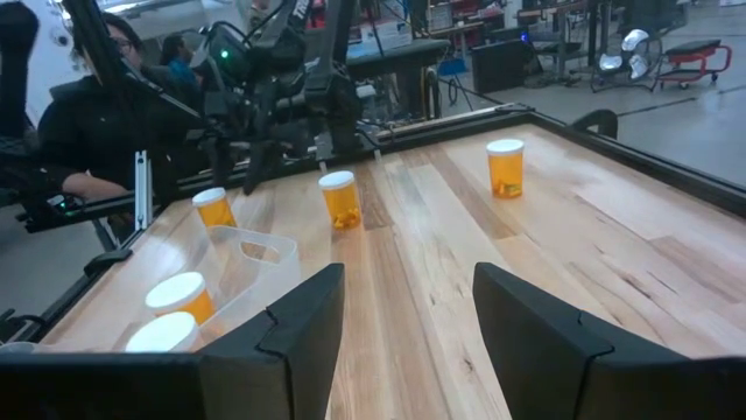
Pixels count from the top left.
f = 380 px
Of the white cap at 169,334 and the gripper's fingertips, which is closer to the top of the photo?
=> the gripper's fingertips
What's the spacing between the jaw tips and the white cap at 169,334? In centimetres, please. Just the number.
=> 21.5
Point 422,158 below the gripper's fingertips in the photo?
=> no
